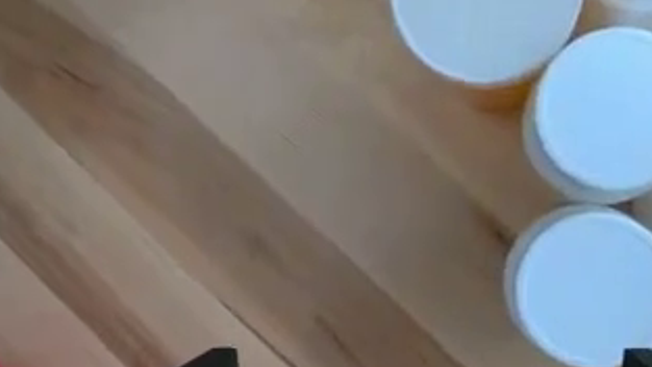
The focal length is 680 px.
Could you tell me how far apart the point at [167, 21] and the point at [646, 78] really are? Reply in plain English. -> roughly 175 millimetres
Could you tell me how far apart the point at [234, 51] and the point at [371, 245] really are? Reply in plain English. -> roughly 86 millimetres
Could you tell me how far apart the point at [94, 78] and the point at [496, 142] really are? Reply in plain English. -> roughly 153 millimetres
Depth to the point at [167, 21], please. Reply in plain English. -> The camera is 260 millimetres from the point at [167, 21].
